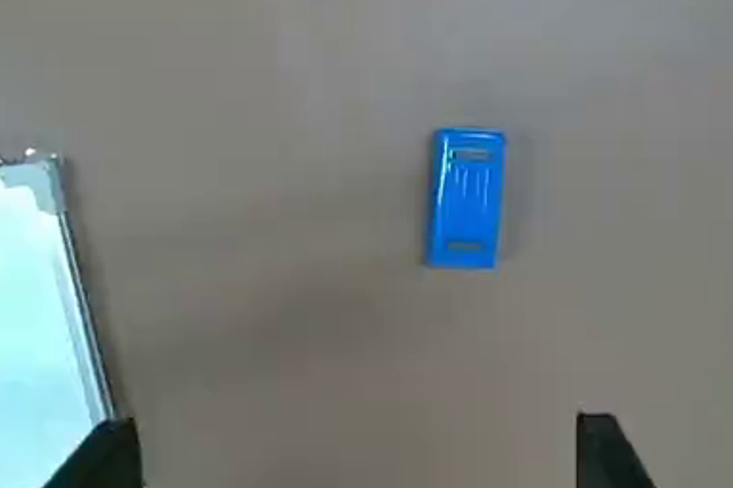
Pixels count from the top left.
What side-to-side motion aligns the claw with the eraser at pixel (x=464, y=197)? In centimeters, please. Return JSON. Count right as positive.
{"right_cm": 5.3}
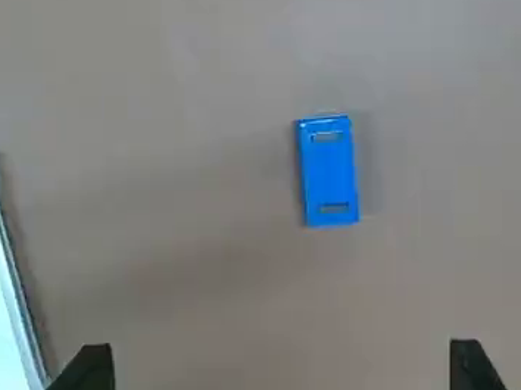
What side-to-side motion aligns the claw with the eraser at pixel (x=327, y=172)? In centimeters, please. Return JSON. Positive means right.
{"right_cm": 1.6}
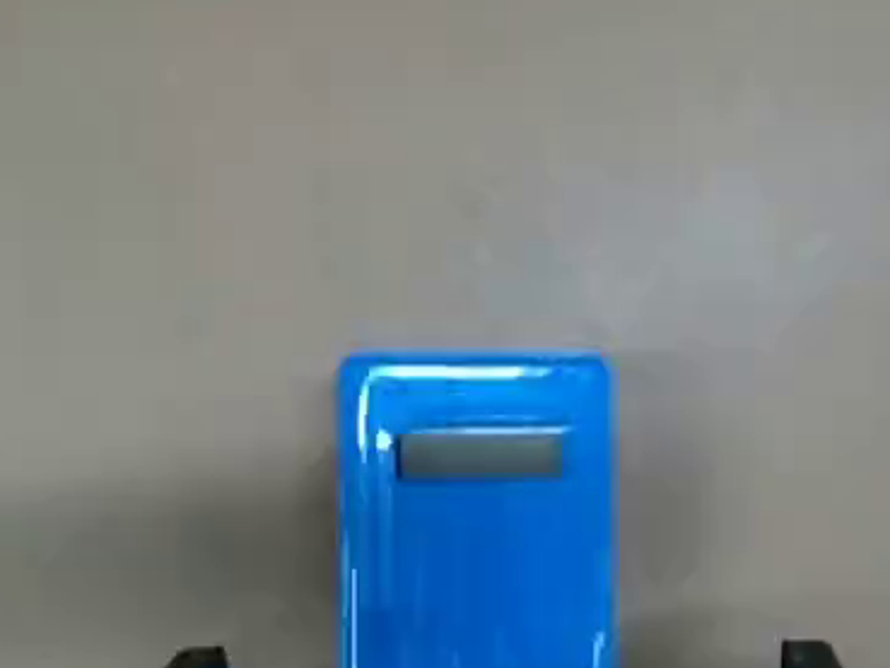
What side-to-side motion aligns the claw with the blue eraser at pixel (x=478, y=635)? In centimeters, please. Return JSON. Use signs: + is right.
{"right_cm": -0.7}
